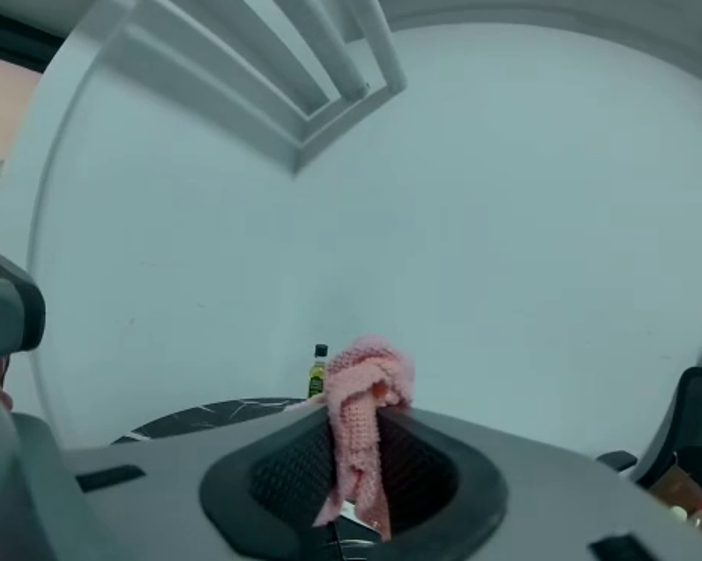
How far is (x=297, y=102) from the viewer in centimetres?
104.1

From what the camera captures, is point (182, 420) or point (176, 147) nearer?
point (182, 420)

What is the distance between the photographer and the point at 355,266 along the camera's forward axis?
93.7 centimetres

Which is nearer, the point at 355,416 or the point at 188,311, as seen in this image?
the point at 355,416

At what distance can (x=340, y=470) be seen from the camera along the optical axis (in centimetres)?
8.2

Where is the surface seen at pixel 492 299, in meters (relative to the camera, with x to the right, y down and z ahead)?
(0.480, 0.061, 0.700)

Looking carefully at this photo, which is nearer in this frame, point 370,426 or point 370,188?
point 370,426

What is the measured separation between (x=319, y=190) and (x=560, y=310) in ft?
3.575

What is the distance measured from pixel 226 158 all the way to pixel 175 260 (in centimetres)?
43.6

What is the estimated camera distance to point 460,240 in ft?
2.493

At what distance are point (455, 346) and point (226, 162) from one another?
1103 millimetres

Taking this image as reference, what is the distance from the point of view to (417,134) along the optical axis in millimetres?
850

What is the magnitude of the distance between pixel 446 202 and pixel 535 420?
0.866 m

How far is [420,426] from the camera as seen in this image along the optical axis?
0.071m

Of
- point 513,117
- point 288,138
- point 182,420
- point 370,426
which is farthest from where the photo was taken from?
point 288,138

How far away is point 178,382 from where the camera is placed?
2.189 feet

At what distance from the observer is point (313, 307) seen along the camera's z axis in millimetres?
1015

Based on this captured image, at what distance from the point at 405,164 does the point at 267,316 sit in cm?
90.1

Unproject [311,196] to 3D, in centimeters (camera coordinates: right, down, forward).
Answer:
(-18.9, -40.1, 106.0)

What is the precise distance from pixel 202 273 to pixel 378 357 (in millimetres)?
862

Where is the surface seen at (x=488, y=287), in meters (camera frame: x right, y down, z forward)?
(0.471, 0.019, 0.708)

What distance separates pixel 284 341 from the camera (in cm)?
108.0

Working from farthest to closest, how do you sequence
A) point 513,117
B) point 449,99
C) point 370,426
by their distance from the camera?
1. point 449,99
2. point 513,117
3. point 370,426
